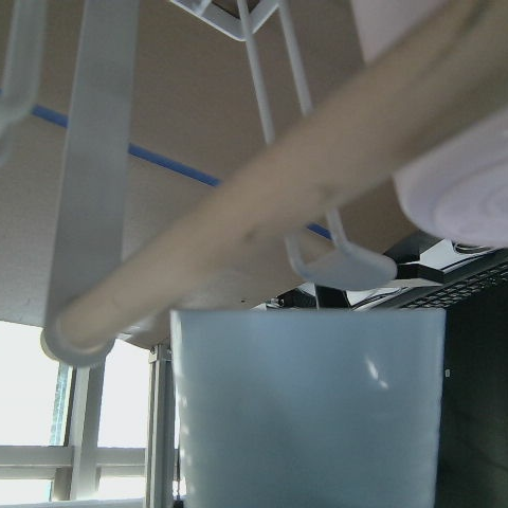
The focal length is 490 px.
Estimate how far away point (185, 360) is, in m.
0.114
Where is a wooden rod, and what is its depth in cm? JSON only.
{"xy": [481, 53], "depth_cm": 5.2}
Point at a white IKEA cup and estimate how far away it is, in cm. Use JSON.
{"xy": [308, 407], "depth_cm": 10.0}
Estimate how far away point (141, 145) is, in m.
0.323
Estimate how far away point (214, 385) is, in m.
0.108
